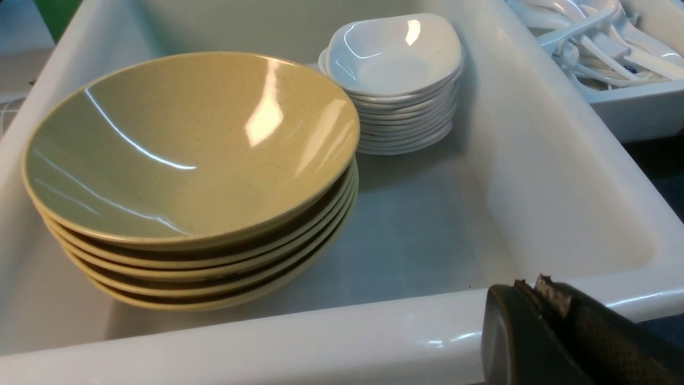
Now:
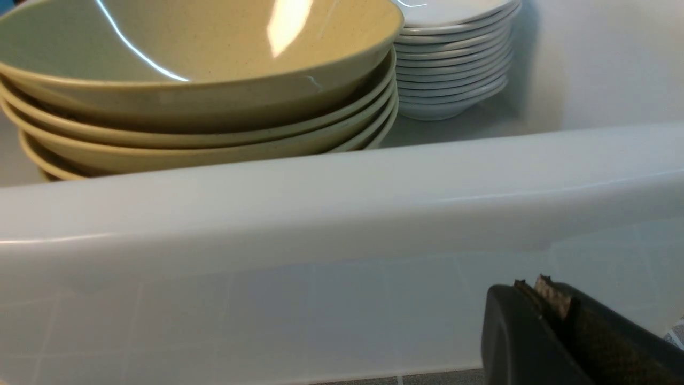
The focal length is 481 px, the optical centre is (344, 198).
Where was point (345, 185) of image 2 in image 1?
[321, 341]
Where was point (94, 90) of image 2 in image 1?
[135, 241]
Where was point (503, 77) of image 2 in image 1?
[448, 123]
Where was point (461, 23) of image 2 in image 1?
[410, 94]
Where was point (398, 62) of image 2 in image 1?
[360, 121]
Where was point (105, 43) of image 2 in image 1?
[111, 133]
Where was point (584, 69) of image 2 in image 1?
[508, 139]
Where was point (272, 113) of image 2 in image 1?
[264, 235]
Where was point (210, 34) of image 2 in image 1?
[198, 108]
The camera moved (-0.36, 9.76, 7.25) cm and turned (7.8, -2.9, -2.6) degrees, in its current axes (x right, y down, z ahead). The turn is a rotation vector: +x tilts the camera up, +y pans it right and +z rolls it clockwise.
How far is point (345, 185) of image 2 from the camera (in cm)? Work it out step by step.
In image 1: (321, 341)
Lens distortion: small
Without the rotation = (321, 341) rotated by (-7.8, 2.9, 2.6) degrees = (337, 415)
Parallax in y = 415 − 185 = 230 px
Pixels from centre = 415 − 198 = 217 px
Depth = (focal length × move down − pixels from centre × move ahead) ÷ parallax = (481 × 9.76 − 217 × 7.25) ÷ 230 = (4694.56 − 1573.25) ÷ 230 = 3121.31 ÷ 230 = 13.6 cm
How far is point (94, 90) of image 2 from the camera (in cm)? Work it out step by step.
In image 1: (135, 241)
Lens distortion: small
Without the rotation = (135, 241) rotated by (-7.8, 2.9, 2.6) degrees = (156, 298)
Parallax in y = 298 − 90 = 208 px
Pixels from centre = 298 − 198 = 100 px
Depth = (focal length × move down − pixels from centre × move ahead) ÷ parallax = (481 × 9.76 − 100 × 7.25) ÷ 208 = (4694.56 − 725) ÷ 208 = 3969.56 ÷ 208 = 19.1 cm
